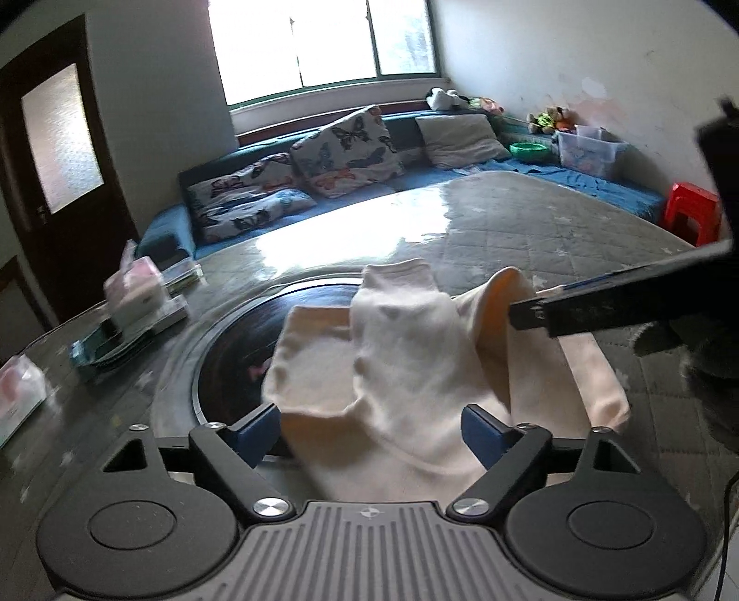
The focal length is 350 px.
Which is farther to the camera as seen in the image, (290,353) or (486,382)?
(290,353)

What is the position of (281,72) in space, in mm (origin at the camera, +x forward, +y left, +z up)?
(2196, 753, 2093)

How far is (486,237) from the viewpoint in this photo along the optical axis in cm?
44.9

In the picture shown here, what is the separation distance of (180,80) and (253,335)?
207.0 centimetres

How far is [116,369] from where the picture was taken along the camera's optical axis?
0.330 m

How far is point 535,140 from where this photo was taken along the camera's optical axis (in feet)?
6.538

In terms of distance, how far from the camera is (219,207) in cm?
162.6

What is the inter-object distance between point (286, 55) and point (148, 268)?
2.772 meters

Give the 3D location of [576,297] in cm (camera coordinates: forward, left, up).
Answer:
(14.4, -9.9, 1.3)

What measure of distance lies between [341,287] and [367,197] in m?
1.488

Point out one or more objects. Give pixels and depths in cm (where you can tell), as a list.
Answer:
- cream sweatshirt (402, 361): 27.2 cm
- dark turntable disc (240, 352): 33.3 cm
- red stool (693, 213)
- flat dark case (106, 352): 34.2 cm
- round quilted table (517, 231): 45.3 cm

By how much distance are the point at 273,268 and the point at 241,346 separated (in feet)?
0.522

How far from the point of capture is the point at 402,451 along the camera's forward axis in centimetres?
20.5

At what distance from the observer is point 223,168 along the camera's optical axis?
1719 mm

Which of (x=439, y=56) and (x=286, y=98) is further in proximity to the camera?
(x=439, y=56)

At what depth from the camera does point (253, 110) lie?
7.059ft

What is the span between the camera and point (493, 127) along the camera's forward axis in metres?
2.217
